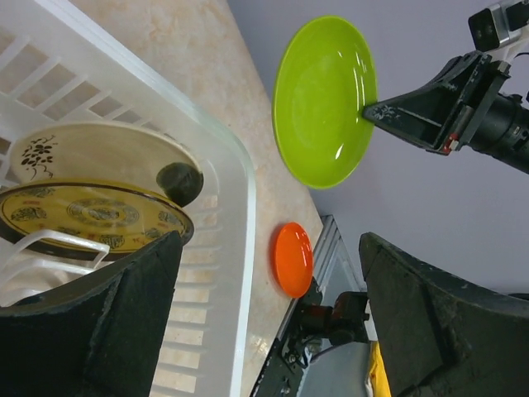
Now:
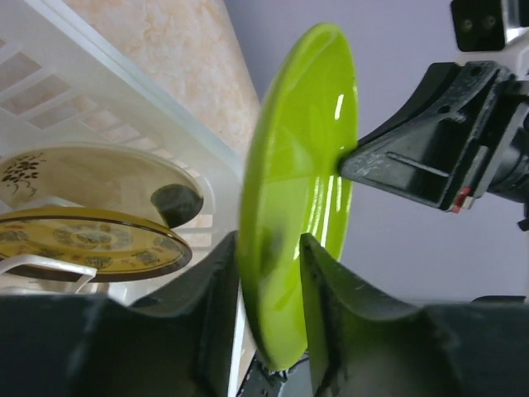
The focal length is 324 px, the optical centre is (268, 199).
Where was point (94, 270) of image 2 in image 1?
[107, 247]
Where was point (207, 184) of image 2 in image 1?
[210, 165]
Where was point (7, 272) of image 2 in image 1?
[28, 248]
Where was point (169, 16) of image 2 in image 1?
[173, 17]
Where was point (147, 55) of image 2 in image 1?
[153, 54]
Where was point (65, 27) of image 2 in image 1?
[64, 17]
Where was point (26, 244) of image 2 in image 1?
[44, 222]
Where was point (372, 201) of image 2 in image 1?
[387, 188]
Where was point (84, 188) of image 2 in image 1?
[94, 171]
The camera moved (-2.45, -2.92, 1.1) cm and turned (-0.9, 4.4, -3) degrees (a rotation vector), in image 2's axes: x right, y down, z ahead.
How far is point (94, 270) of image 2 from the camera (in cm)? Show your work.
Match in image 1: (107, 247)
Lens distortion: small
With the camera's turn undone = (107, 247) rotated by (0.9, -4.4, 3) degrees = (73, 234)
Parallax in y = 234 - 270 = -36 px
Pixels from centre = 234 - 199 = 35 px
Depth = (focal length * move down - pixels from centre * move ahead) / parallax = (324 * (-2.92) - 35 * 1.1) / (-36) = (-946.08 - 38.5) / (-36) = -984.58 / (-36) = 27.3 cm
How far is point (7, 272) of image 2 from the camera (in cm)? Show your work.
Match in image 1: (28, 248)
Lens distortion: small
With the camera's turn undone = (28, 248) rotated by (0.9, -4.4, 3) degrees = (-15, 232)
Parallax in y = 232 - 272 = -40 px
Pixels from centre = 232 - 199 = 33 px
Depth = (focal length * move down - pixels from centre * move ahead) / parallax = (324 * (-2.92) - 33 * 1.1) / (-40) = (-946.08 - 36.3) / (-40) = -982.38 / (-40) = 24.6 cm
